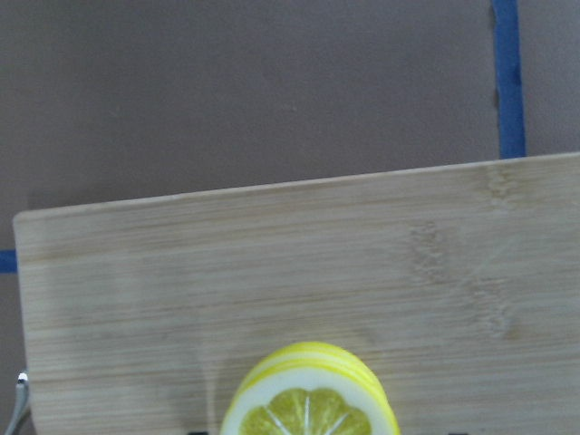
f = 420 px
[request] what is distance between the lemon near column 307, row 403 and the cutting board near column 362, row 272
In millimetres, please. A rough figure will do. Answer in JSON.
[reply] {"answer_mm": 50}
[request] Is the lemon near column 307, row 403 further back in the scene than the point at column 14, row 364? Answer in JSON.
[reply] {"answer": false}
[request] Could you estimate how far the cutting board near column 362, row 272 is from the camera, in millimetres? A rough figure will do. Answer in JSON.
[reply] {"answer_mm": 156}
[request] I want to know how far the point at column 239, row 19 is from the camera. In millimetres, please. A rough figure will do. Answer in JSON.
[reply] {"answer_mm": 178}
[request] From this vantage point, how far off is the point at column 468, row 290, in millimetres? A rough figure will do. Answer in JSON.
[reply] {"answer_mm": 154}
[request] Compute the depth of the point at column 158, row 60 in camera coordinates. In millimetres, please. A rough figure will do. Answer in JSON.
[reply] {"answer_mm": 179}
[request] How far does the point at column 459, row 352 lie from the point of view of this shot, in millimetres? A rough figure will do. Answer in JSON.
[reply] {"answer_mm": 154}
[request] How far is the point at column 381, row 180 from where the picture was taken, in millimetres? A rough figure will do. Answer in JSON.
[reply] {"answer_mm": 156}
